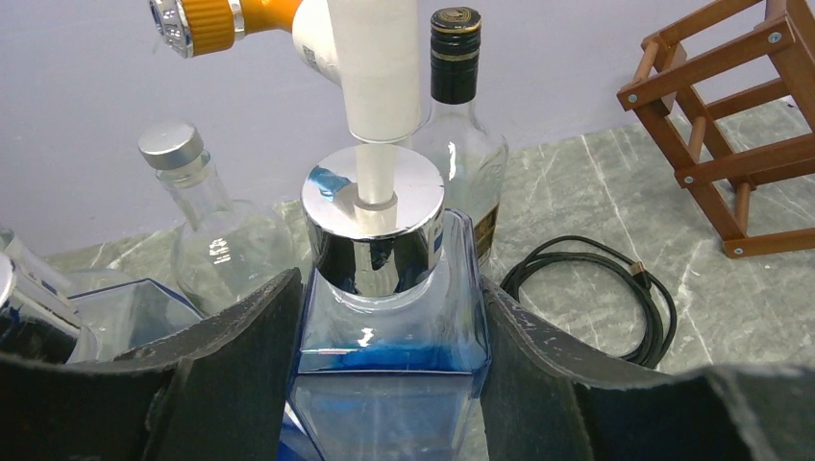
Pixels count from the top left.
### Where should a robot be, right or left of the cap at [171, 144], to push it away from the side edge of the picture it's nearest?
left

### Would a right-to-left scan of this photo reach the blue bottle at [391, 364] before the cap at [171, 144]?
yes

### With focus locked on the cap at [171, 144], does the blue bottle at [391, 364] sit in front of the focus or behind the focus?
in front of the focus

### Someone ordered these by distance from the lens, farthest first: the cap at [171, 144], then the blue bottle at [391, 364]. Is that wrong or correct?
correct

